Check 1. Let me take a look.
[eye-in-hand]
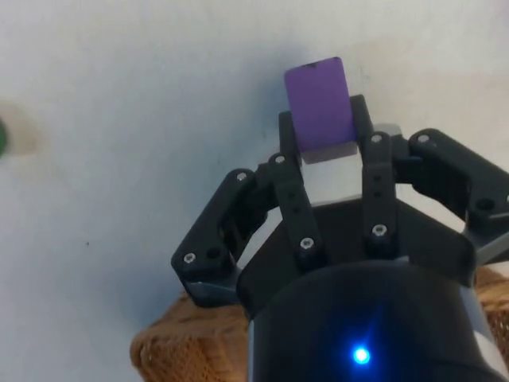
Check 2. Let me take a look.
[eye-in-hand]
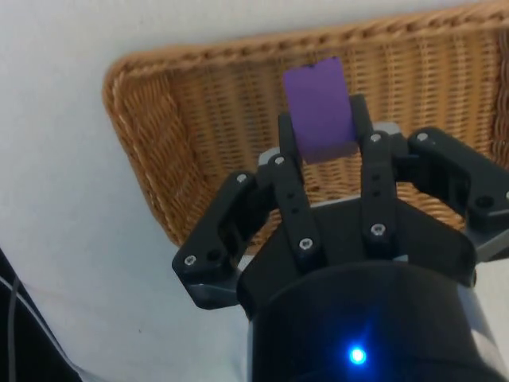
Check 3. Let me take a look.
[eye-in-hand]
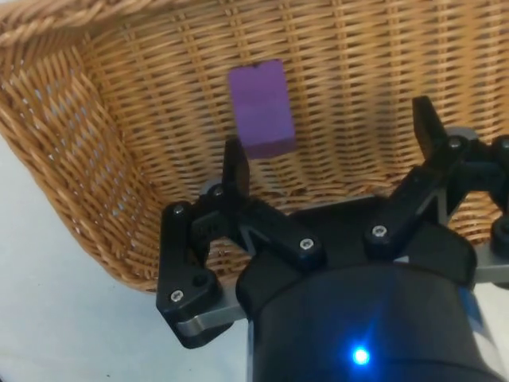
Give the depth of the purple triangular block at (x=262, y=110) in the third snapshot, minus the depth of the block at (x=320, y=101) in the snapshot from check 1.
56 mm.
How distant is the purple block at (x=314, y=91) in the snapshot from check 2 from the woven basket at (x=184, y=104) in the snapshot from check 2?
199 mm.
